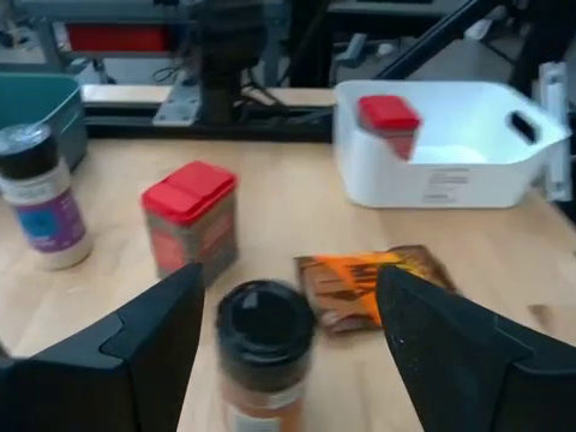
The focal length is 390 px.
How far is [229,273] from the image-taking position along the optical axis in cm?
31.8

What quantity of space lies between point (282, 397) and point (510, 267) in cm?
26.3

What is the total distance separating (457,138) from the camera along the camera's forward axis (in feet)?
1.598

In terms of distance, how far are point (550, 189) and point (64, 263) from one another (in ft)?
1.566

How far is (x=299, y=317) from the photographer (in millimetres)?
165

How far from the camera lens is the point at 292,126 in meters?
0.485

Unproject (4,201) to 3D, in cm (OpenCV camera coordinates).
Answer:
(-28.9, -1.5, 37.0)

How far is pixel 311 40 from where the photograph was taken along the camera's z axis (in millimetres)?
821

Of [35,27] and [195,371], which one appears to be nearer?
[195,371]

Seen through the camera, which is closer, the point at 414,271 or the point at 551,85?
the point at 414,271

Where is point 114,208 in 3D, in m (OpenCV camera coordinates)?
(-0.173, -0.008, 0.374)

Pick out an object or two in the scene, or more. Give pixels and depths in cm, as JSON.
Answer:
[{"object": "black-lidded spice jar", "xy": [264, 336], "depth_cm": 15.6}]

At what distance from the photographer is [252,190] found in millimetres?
410

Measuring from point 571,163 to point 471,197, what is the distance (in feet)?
0.767

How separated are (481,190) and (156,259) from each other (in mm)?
305

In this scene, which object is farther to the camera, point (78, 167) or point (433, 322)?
point (78, 167)

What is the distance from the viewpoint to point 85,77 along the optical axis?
8.602 feet

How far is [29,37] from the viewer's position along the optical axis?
131.10 inches
